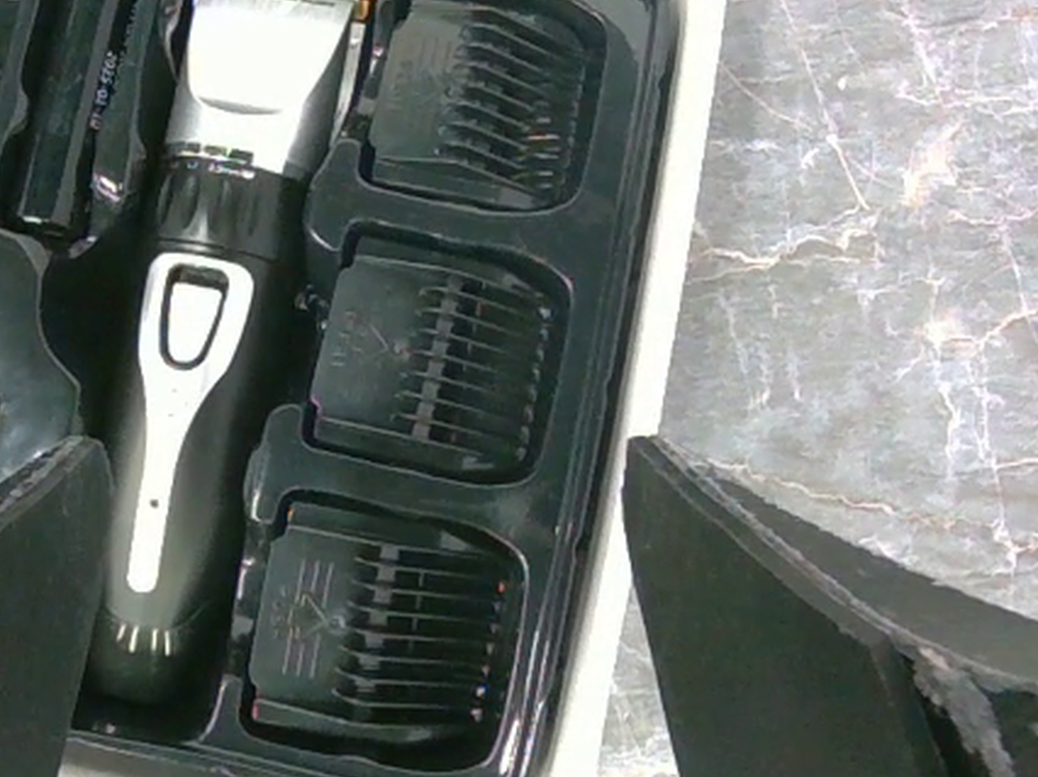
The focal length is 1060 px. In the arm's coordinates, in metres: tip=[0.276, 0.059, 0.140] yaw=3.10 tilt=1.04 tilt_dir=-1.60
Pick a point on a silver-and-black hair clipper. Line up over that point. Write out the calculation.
Silver-and-black hair clipper: at (276, 3)
Spot straight below the gripper: (378, 473)
Gap right in the picture ≈ -0.025 m
Gap up in the picture ≈ 0.114 m
Picture right, in the arm's axes = (cos(yaw), sin(yaw)) = (cos(3.10), sin(3.10)) = (-0.999, 0.042)
Picture up, in the arm's axes = (-sin(yaw), cos(yaw)) = (-0.042, -0.999)
Move = gap right × picture right + gap up × picture up = -0.025 × (-0.999, 0.042) + 0.114 × (-0.042, -0.999) = (0.020, -0.115) m
New position = tip + move = (0.276, 0.059) + (0.020, -0.115) = (0.296, -0.056) m
Length of the move = √(0.020² + (-0.115)²) = 0.117 m
Lined up to begin with (within 0.02 m)? 0.117 ≥ 0.02, so no
